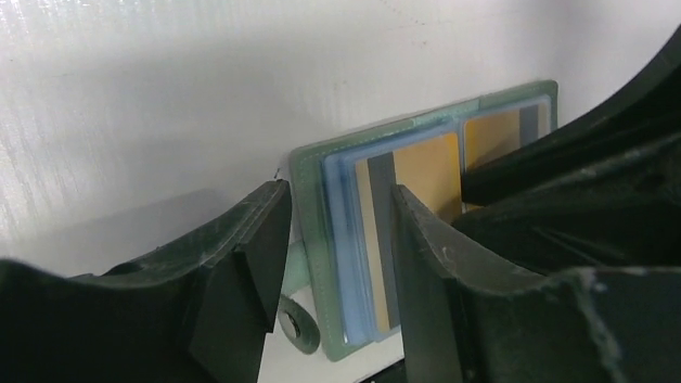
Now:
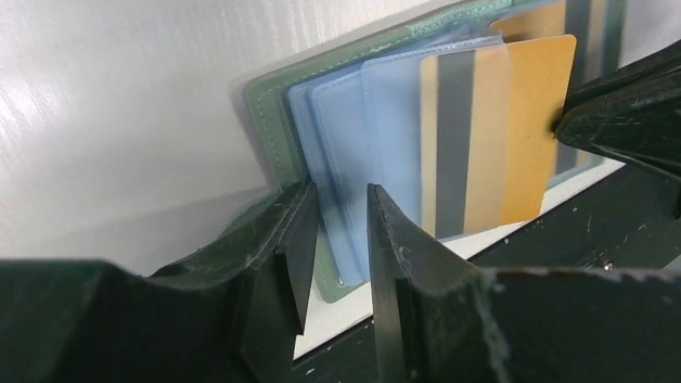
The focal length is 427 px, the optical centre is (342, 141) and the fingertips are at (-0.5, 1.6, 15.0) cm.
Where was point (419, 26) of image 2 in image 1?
[418, 119]
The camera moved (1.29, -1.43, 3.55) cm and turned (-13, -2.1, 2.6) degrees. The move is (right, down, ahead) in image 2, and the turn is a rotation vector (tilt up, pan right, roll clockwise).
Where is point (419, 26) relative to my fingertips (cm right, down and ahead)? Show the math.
In image 1: (418, 119)
Lens distortion: small
Without the rotation = (418, 119) rotated by (13, 2.1, -2.6) degrees = (434, 14)
Parallax in x = 434 − 419 = 15 px
Pixels from centre = 434 − 342 = 92 px
Depth = (focal length × move right − pixels from centre × move ahead) ÷ parallax = (427 × 1.29 − 92 × 3.55) ÷ 15 = (550.83 − 326.6) ÷ 15 = 224.23 ÷ 15 = 14.9 cm
Right of the camera = (x − centre x) × depth ÷ focal length = (419 − 342) × 14.9 ÷ 427 = 2.7 cm
Down from the camera = (y − centre y) × depth ÷ focal length = (26 − 141) × 14.9 ÷ 427 = -4.0 cm
From the fingertips = (right, down, depth) − fingertips = (2.7, -4.0, 14.9) − (-0.5, 1.6, 15.0) = (3.2, -5.6, -0.1) cm
Is that point where the fingertips would close? no
